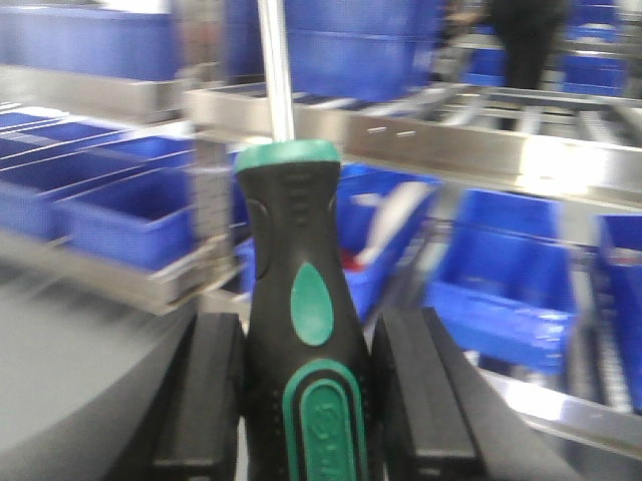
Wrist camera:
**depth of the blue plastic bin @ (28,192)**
152.6 cm

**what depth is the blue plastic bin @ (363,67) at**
130.9 cm

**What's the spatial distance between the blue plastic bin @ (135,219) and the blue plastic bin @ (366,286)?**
67.7 cm

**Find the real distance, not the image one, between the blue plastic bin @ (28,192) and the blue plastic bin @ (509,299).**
146.5 cm

